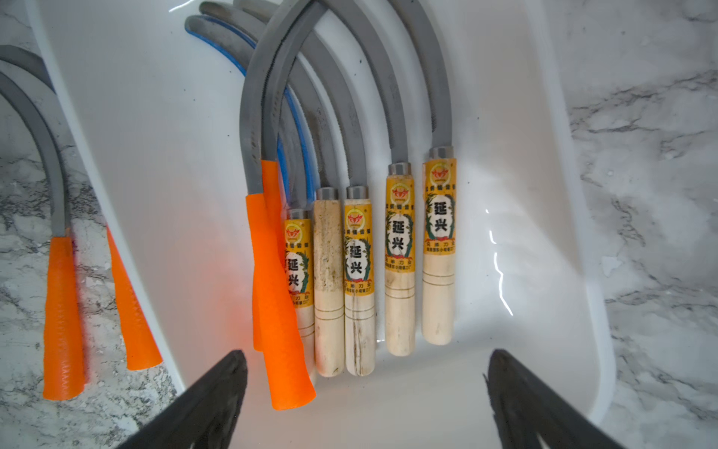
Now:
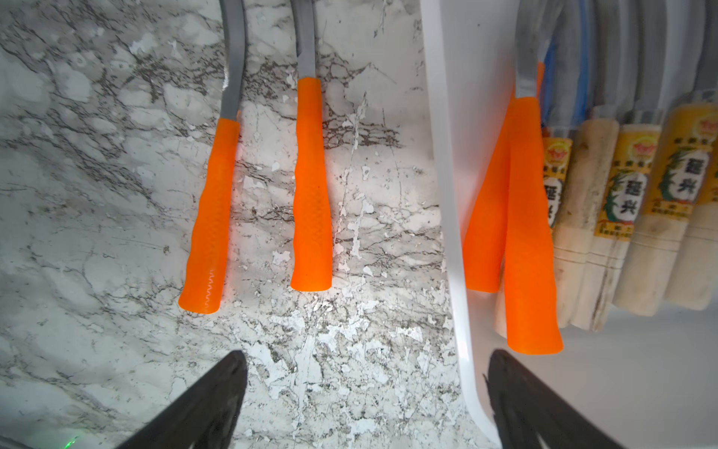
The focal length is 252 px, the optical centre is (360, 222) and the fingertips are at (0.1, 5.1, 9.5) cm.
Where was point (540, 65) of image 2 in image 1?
[270, 163]
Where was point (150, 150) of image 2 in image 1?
[12, 267]
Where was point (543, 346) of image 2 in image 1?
[297, 399]
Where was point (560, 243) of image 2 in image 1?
[315, 303]
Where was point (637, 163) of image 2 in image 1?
[352, 231]
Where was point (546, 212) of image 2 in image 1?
[290, 282]
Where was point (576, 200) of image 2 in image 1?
[315, 267]
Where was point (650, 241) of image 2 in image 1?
[388, 291]
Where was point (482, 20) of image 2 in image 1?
[230, 131]
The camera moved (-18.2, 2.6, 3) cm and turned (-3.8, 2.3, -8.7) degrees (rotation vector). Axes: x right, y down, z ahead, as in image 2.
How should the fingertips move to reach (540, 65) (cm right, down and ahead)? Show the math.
In image 1: (270, 163)
Lens distortion: small
Corrected for the turn = (270, 163) rotated by (3.8, -2.3, 8.7) degrees = (268, 130)
Shift in x = 268 − 540 = -272 px
Pixels from centre = 268 − 360 = -92 px
Depth = (focal length × move right − pixels from centre × move ahead) ÷ shift = (252 × (-18.2) − (-92) × 3) ÷ (-272) = (-4586.4 − (-276)) ÷ (-272) = -4310.4 ÷ (-272) = 15.8 cm
Right of the camera ≈ 11.3 cm
Down from the camera ≈ -9.2 cm
From the fingertips = (right, down, depth) − fingertips = (11.3, -9.2, 15.8) − (0.1, 5.1, 9.5) = (11.2, -14.3, 6.3) cm
Between the fingers? no
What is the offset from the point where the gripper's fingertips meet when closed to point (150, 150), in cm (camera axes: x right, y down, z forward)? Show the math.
In image 1: (12, 267)
Lens distortion: small
Corrected for the turn = (12, 267) rotated by (3.8, -2.3, 8.7) degrees = (-20, 195)
Shift in x = -20 − 150 = -170 px
Pixels from centre = -20 − 360 = -380 px
Depth = (focal length × move right − pixels from centre × move ahead) ÷ shift = (252 × (-18.2) − (-380) × 3) ÷ (-170) = (-4586.4 − (-1140)) ÷ (-170) = -3446.4 ÷ (-170) = 20.3 cm
Right of the camera ≈ -17.0 cm
Down from the camera ≈ -5.4 cm
From the fingertips = (right, down, depth) − fingertips = (-17.0, -5.4, 20.3) − (0.1, 5.1, 9.5) = (-17.1, -10.5, 10.8) cm
Between the fingers? no
